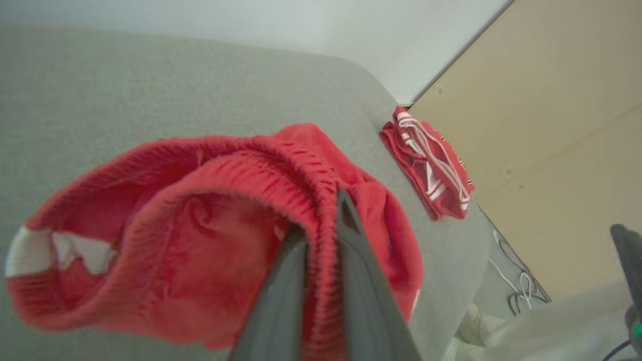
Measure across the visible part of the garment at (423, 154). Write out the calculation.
Physical size ≈ 18.4 cm
Edges: (395, 109), (463, 217)
Apparent size = sqrt((463 - 395)^2 + (217 - 109)^2) = 128 px
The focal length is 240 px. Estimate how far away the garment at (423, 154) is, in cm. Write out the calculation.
Depth = focal length * physical size / apparent size = 240 * 18.4 / 128 = 34.5 cm
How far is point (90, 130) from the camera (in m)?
0.161
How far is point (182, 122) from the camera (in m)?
0.204
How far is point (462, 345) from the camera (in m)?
0.597
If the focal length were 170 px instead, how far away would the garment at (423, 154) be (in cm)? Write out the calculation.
Depth = focal length * physical size / apparent size = 170 * 18.4 / 128 = 24.4 cm
